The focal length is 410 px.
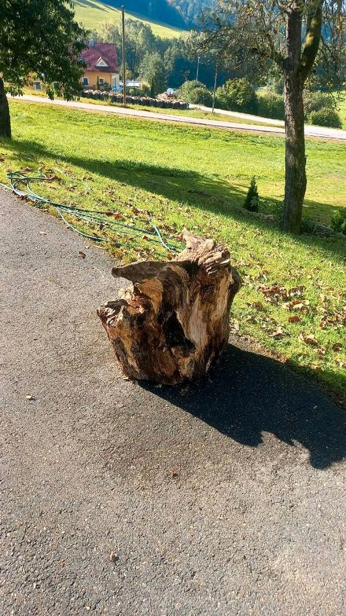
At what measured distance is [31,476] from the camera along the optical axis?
140 inches

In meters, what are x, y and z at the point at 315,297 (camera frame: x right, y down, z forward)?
(2.34, -0.17, 6.79)

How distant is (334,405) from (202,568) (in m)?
2.37

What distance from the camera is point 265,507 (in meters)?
3.45

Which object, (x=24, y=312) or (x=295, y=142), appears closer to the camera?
(x=24, y=312)

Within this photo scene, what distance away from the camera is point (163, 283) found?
160 inches

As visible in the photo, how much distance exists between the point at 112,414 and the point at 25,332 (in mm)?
1843

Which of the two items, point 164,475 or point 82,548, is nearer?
point 82,548

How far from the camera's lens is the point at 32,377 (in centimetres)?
460

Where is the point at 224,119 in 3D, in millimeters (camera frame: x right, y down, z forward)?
(5249, -19139, 42125)

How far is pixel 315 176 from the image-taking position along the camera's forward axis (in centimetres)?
2458

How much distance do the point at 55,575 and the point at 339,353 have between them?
4098 millimetres

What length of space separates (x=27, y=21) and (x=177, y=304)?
12600 mm

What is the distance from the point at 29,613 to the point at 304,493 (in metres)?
2.28

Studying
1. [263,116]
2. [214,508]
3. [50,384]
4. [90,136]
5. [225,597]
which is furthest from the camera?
[263,116]

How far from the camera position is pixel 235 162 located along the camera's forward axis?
24.6 metres

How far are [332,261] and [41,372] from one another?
6688 millimetres

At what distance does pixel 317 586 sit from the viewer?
116 inches

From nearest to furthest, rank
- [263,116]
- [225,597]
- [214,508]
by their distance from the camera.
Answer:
[225,597], [214,508], [263,116]

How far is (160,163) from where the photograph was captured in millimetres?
19094

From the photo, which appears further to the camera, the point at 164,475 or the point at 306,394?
the point at 306,394

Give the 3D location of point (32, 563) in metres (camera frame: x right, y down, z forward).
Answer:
(-0.99, 1.81, 2.93)

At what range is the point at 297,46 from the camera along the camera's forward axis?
9328mm
